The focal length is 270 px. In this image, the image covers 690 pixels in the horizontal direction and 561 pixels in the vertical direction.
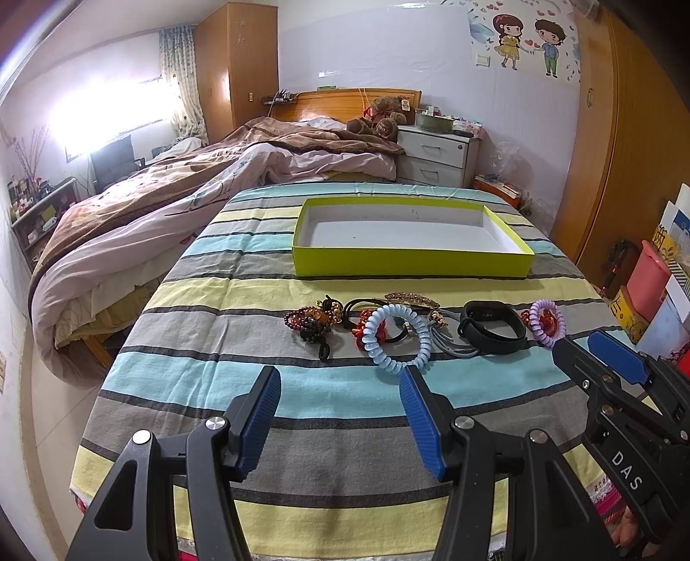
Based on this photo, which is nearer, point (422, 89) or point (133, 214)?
point (133, 214)

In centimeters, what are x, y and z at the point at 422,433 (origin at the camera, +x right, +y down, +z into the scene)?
(2.8, 4.7, 8.2)

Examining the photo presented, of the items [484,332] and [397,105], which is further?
[397,105]

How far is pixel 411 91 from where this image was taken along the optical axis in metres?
1.295

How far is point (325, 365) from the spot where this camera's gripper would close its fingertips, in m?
0.060

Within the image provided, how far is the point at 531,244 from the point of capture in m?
0.335

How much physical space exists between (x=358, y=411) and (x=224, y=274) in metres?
0.200

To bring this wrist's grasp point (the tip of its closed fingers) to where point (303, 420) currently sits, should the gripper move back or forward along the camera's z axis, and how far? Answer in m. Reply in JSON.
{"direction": "forward", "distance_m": 0.024}

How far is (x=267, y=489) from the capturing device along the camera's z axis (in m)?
0.119

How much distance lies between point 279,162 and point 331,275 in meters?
0.772

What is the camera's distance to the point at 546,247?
32.7cm

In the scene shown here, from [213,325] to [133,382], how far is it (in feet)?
0.296

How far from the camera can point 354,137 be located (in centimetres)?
126.4

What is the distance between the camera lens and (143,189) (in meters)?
0.877

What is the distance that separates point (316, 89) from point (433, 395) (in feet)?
8.325

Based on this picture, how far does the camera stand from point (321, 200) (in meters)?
0.360

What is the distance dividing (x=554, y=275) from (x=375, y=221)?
0.269m

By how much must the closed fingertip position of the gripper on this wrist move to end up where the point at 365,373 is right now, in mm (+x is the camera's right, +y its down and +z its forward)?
(17, 16, 53)

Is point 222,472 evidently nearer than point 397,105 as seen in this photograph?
Yes

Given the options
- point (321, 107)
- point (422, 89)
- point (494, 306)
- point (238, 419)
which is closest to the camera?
point (238, 419)

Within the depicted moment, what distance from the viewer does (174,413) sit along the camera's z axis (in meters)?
0.147

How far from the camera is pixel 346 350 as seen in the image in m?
0.199

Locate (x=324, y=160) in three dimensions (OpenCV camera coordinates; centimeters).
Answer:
(-7.4, -58.9, 99.4)

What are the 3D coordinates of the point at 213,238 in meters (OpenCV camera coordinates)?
(-0.180, -0.089, 0.334)

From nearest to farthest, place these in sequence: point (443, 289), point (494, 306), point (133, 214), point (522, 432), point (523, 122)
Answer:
point (522, 432)
point (494, 306)
point (443, 289)
point (133, 214)
point (523, 122)

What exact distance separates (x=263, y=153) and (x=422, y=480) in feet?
2.975

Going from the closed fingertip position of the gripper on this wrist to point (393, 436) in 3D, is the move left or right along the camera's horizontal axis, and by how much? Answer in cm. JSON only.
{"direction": "right", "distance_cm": 3.2}
